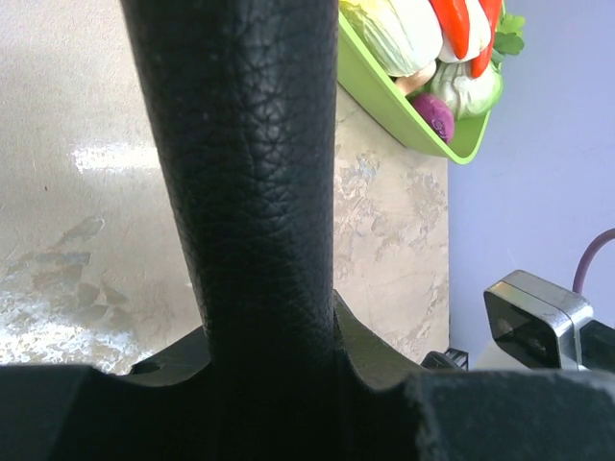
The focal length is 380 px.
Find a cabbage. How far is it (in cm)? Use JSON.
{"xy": [468, 96], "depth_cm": 47.1}
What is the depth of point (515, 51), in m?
0.50
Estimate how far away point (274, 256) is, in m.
0.06
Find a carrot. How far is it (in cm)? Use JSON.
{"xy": [452, 23], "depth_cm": 37.3}
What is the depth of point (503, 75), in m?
0.59
